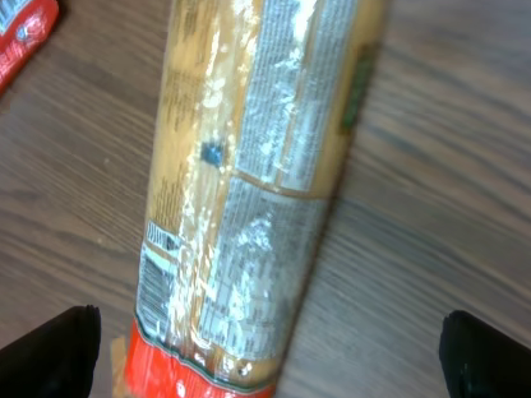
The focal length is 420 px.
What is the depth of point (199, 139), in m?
0.17
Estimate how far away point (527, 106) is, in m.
0.15
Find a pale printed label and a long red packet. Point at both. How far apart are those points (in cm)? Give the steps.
Pale printed label: at (271, 222), depth ≈ 16.5 cm
Long red packet: at (15, 32), depth ≈ 21.7 cm
Gap in the image plane ≈ 16.5 cm
Depth gap = 21.7 - 16.5 = 5.2 cm
Distance = √(gap in the image plane² + depth gap²) = √(16.5² + 5.2²) = 17.3 cm
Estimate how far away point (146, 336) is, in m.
0.21
